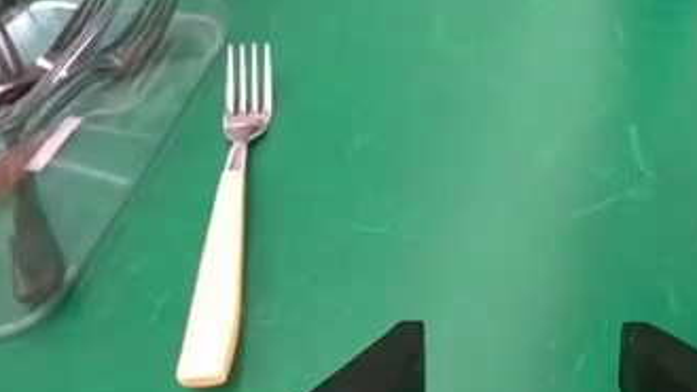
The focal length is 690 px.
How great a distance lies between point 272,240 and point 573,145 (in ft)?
0.508

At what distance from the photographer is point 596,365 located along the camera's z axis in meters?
0.256

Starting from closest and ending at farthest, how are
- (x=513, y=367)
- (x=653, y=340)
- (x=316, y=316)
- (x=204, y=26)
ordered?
(x=653, y=340), (x=513, y=367), (x=316, y=316), (x=204, y=26)

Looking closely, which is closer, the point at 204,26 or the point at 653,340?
the point at 653,340

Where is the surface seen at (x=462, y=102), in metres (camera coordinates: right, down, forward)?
(0.062, -0.050, 0.367)

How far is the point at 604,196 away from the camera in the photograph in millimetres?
313

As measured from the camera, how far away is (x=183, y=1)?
1.480 feet

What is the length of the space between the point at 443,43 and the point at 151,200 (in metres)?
0.184

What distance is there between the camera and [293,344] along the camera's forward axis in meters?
0.283

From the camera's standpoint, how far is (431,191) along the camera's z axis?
0.328m

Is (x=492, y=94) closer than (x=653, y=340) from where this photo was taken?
No

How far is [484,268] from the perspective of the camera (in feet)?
0.966

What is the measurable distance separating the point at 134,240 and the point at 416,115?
15.1cm

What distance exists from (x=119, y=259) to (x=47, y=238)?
1.43 inches

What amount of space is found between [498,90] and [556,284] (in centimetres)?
13.0

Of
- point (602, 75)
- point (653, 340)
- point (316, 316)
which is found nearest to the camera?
point (653, 340)

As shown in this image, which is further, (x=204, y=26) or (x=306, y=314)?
(x=204, y=26)

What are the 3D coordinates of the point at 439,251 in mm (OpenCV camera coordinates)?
(41, 25, 304)

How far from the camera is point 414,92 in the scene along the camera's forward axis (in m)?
0.379

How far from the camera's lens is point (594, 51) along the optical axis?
15.05 inches

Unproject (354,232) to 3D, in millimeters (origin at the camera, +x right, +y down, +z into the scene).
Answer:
(4, 17, 318)

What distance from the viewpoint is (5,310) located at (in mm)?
313

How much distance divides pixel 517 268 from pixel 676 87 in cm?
15.3
